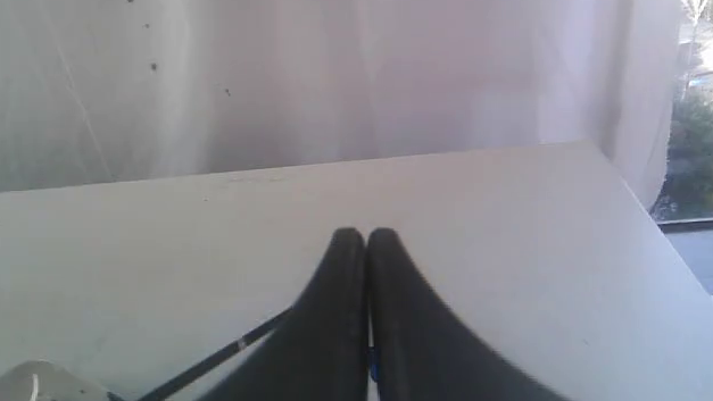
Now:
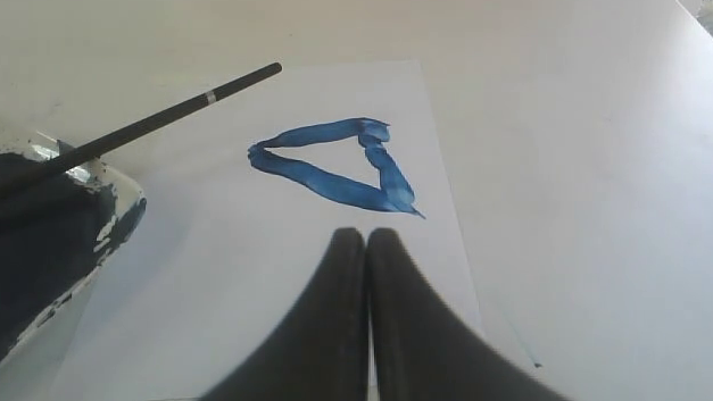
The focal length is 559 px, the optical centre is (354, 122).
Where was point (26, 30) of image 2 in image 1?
[68, 250]
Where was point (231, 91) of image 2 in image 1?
[257, 335]
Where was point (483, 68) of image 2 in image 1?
[474, 284]
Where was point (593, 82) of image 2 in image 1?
[569, 298]
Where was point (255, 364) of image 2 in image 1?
on the gripper
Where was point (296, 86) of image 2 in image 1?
hidden
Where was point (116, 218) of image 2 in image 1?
out of view
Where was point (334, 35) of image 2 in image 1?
hidden
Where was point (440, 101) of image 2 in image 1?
hidden
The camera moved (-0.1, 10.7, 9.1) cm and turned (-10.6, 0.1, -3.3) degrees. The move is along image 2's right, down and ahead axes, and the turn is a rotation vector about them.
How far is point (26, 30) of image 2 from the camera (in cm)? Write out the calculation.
Same point in image 1: (68, 250)
Lens distortion: small
Corrected for the turn = (68, 250) rotated by (10.6, -0.1, 3.3) degrees = (69, 128)
Parallax in y = 128 - 30 = 98 px
Pixels from centre = 128 - 122 = 6 px
Depth = (focal length * move down - pixels from centre * move ahead) / parallax = (559 * 10.7 - 6 * 9.1) / 98 = (5981.3 - 54.6) / 98 = 5926.7 / 98 = 60.5 cm
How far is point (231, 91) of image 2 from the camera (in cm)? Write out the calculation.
Same point in image 1: (257, 335)
Lens distortion: small
Corrected for the turn = (257, 335) rotated by (10.6, -0.1, 3.3) degrees = (252, 218)
Parallax in y = 218 - 91 = 127 px
Pixels from centre = 218 - 122 = 96 px
Depth = (focal length * move down - pixels from centre * move ahead) / parallax = (559 * 10.7 - 96 * 9.1) / 127 = (5981.3 - 873.6) / 127 = 5107.7 / 127 = 40.2 cm
